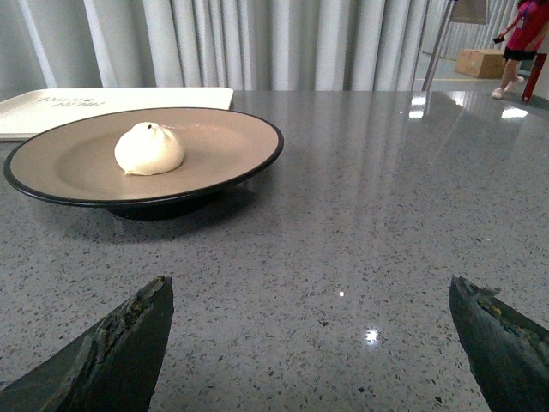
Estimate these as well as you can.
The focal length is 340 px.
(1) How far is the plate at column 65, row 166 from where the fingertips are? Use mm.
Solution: 279
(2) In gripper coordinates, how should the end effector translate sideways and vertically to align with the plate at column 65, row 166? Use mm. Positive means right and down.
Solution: [-191, 45]
